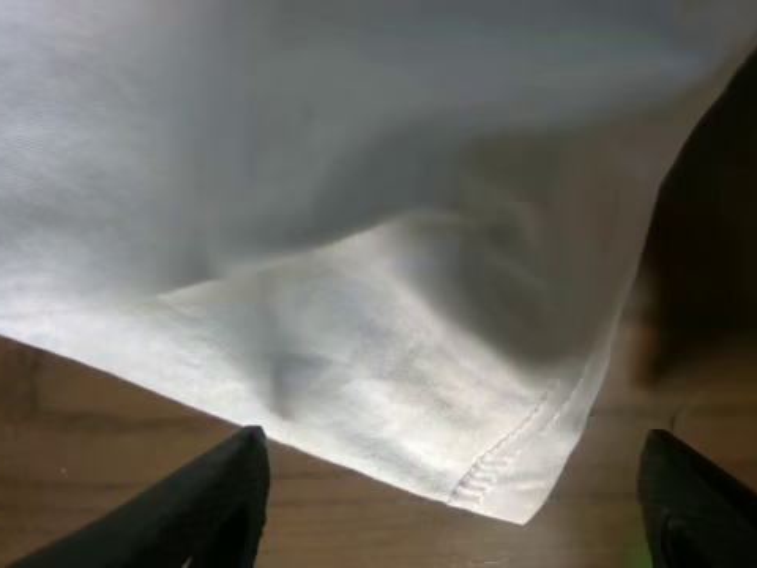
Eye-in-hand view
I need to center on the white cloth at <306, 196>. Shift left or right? Left, I think.
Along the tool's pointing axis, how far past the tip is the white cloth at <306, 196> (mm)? Something like 20mm.
